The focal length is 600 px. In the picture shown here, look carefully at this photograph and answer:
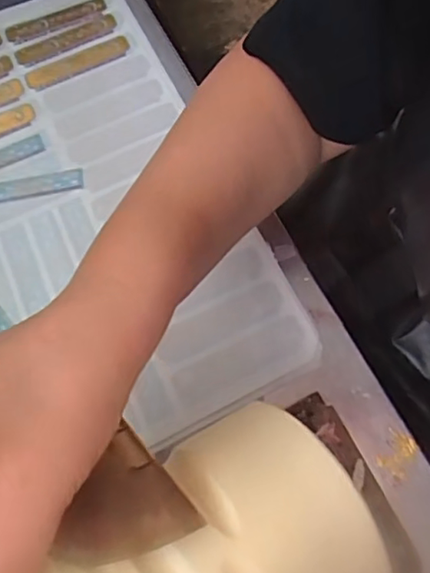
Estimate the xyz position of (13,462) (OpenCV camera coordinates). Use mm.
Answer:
(-70, 60, 214)

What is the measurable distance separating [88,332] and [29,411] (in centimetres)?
3.4

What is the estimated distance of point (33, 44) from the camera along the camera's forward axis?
0.50m

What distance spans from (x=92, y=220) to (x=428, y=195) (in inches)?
9.63

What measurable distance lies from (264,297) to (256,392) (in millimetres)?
65

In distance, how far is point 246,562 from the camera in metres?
0.25

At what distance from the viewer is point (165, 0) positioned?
2.726 ft

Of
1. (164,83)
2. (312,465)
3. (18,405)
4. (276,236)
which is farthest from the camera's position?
(164,83)

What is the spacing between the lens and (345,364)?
41.5 cm

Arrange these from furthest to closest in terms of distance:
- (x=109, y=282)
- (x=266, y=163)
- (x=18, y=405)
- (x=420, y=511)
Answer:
(x=420, y=511) → (x=266, y=163) → (x=109, y=282) → (x=18, y=405)

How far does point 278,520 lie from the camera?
261 mm

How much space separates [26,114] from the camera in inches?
18.78

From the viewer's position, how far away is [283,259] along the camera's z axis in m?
0.44

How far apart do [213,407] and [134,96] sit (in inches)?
10.17

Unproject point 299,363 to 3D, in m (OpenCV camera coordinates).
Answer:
(0.057, 0.050, 0.415)

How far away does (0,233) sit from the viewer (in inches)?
17.44

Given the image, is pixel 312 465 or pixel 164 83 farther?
pixel 164 83

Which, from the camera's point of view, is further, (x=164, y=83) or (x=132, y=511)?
(x=164, y=83)

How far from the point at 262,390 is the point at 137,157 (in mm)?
198

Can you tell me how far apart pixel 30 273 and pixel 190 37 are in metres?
0.51

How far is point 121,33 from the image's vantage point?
49.8cm

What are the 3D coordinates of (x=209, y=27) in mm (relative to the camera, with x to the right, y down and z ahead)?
(-8, -372, 814)

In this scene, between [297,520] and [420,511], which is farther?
[420,511]
